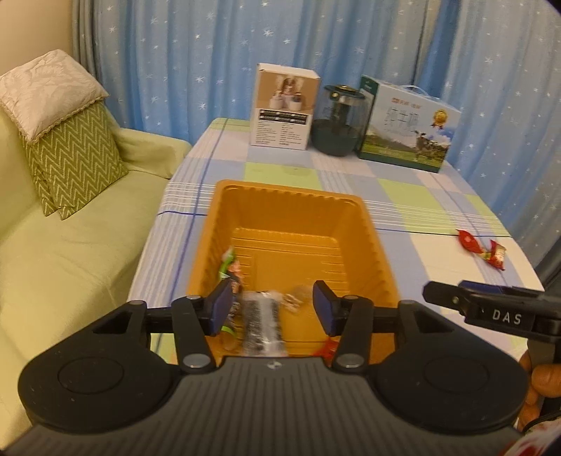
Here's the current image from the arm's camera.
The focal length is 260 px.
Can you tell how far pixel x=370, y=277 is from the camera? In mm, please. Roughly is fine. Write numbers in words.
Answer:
two hundred ninety-two millimetres
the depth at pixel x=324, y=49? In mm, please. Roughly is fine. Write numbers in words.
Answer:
seven hundred fifteen millimetres
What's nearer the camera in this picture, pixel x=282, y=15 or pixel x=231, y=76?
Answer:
pixel x=282, y=15
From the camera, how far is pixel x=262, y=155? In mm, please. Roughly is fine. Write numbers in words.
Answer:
five hundred sixty-five millimetres
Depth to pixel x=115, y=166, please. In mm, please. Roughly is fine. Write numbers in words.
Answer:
nine hundred forty-one millimetres
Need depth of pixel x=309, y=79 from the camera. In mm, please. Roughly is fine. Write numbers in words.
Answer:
five hundred five millimetres
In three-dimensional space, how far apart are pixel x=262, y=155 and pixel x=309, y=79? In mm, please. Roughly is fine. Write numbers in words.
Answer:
two hundred one millimetres
